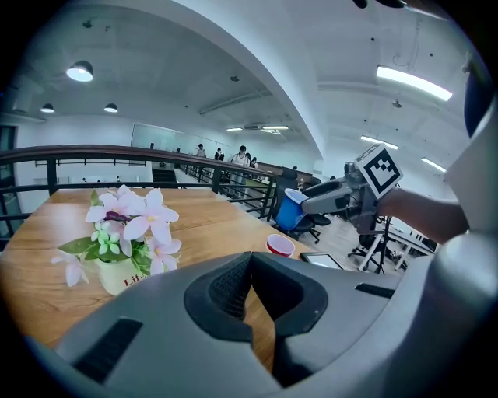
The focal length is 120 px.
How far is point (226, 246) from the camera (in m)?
0.352
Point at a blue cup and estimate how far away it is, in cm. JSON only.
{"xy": [289, 216], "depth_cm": 23.5}
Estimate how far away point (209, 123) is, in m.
5.305
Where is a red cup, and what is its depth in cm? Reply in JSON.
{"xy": [278, 245], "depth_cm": 29.9}
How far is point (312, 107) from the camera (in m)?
2.239
